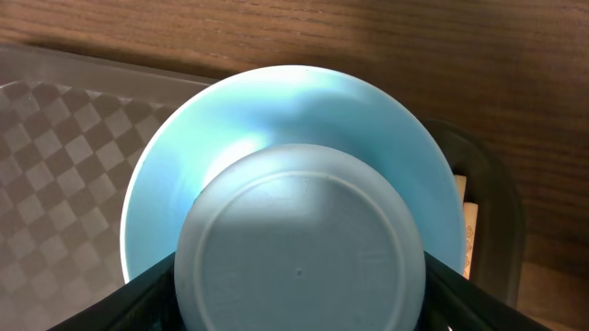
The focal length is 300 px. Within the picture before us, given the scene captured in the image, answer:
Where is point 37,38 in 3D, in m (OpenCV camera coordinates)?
(-0.145, -0.072, 0.169)

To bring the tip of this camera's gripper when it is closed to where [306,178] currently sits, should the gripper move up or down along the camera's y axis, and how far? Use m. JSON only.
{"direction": "up", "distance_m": 0.031}

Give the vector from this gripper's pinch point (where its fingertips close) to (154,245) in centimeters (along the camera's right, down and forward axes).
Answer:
(-5.6, -0.2, 2.7)

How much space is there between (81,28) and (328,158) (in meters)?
0.177

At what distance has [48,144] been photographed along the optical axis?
0.525 ft

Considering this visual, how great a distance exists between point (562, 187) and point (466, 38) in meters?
0.091

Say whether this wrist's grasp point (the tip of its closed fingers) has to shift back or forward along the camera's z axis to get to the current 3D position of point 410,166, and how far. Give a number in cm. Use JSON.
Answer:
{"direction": "forward", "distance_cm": 2.4}

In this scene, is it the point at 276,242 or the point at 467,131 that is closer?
the point at 276,242

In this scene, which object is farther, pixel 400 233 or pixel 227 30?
pixel 227 30

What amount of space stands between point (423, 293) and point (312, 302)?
0.090ft

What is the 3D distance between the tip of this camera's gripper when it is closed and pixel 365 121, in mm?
65

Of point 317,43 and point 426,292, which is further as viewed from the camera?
point 317,43

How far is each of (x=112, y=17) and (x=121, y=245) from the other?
13.2 centimetres

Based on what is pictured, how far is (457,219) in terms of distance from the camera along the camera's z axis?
10.8 cm

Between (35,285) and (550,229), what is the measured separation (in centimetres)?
26.6

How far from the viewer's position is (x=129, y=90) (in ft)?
0.520

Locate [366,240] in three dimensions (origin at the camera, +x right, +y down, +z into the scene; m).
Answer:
(0.017, 0.018, 0.069)

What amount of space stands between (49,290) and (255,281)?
0.494 ft

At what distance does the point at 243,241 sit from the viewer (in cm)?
6.9

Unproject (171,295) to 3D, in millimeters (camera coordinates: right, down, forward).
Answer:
(-32, 35, 79)

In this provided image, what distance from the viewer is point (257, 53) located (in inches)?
6.39

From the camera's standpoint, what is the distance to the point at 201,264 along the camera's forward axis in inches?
2.71

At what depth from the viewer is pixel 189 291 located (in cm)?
6.9

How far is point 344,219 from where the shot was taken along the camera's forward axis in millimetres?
70

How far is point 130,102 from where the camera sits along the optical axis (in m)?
0.159
